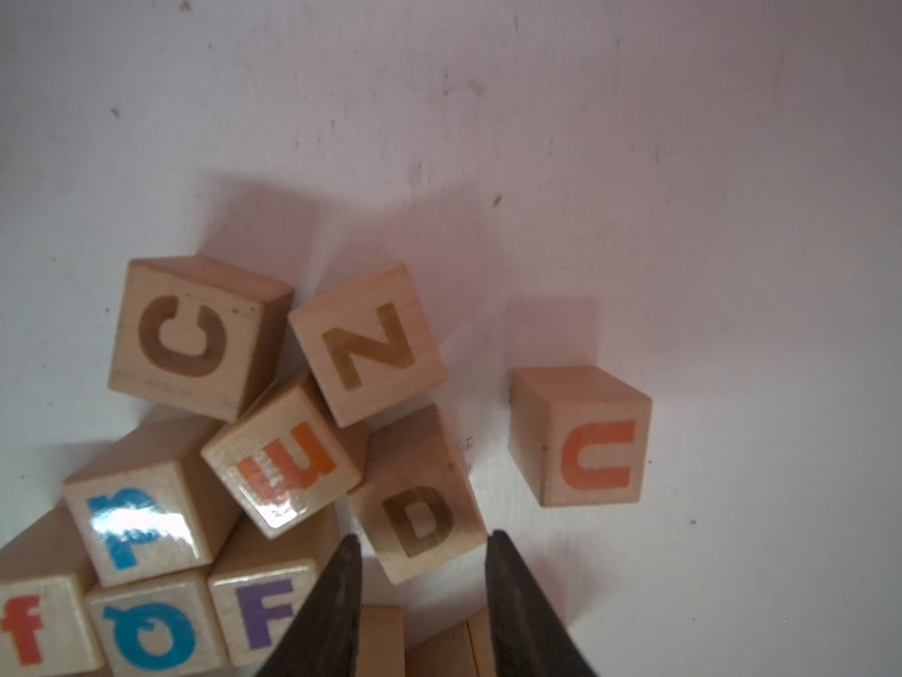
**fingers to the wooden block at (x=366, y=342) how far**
0.052 m

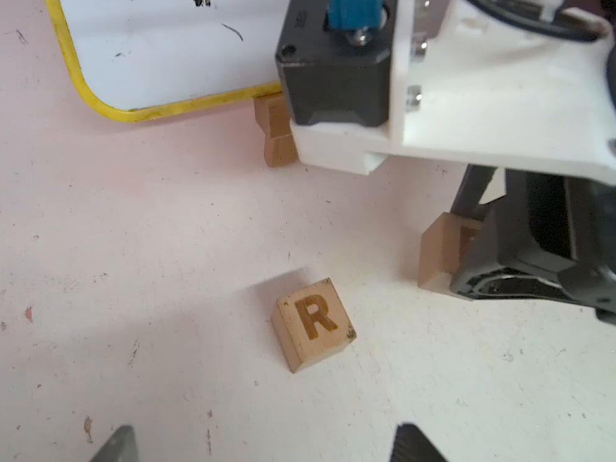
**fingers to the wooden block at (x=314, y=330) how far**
0.097 m

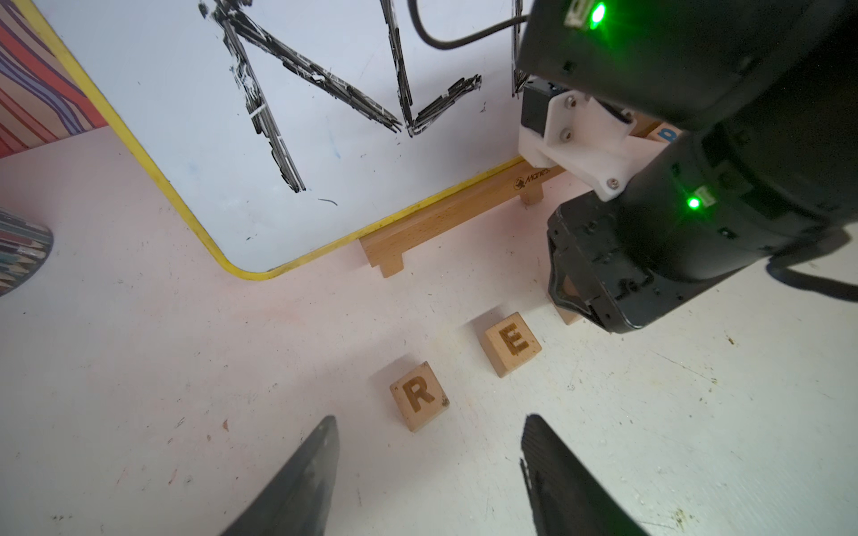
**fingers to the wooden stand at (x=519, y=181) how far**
0.197 m

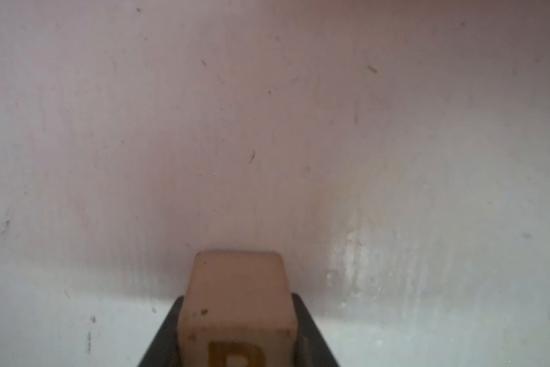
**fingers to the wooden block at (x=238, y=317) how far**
0.025 m

